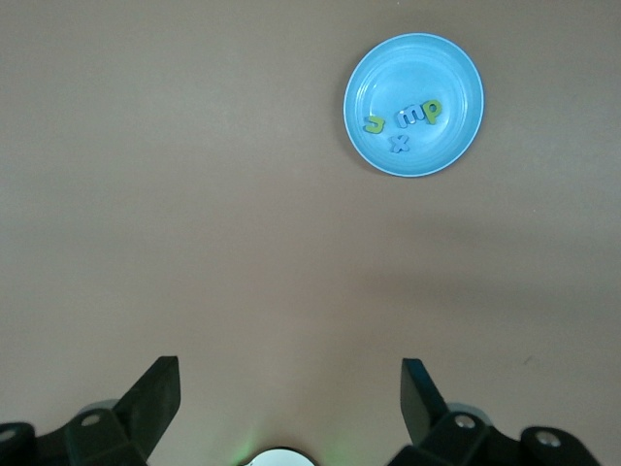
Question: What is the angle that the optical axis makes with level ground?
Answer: 78°

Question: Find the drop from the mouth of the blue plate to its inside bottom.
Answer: 0.019 m

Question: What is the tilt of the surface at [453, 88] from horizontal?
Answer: 14°

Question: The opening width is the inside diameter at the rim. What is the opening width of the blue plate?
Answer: 0.187 m

